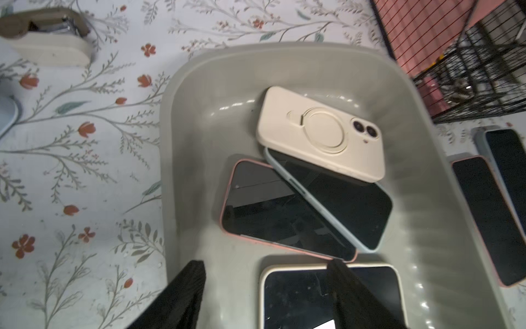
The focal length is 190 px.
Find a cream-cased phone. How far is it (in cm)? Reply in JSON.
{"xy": [304, 128], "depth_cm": 19.8}
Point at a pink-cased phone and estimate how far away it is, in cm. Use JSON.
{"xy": [322, 256], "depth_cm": 18.7}
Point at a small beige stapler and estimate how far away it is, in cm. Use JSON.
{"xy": [44, 33], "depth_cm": 17.7}
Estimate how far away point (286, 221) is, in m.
0.187
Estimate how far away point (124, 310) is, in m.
0.159
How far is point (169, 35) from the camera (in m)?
0.229
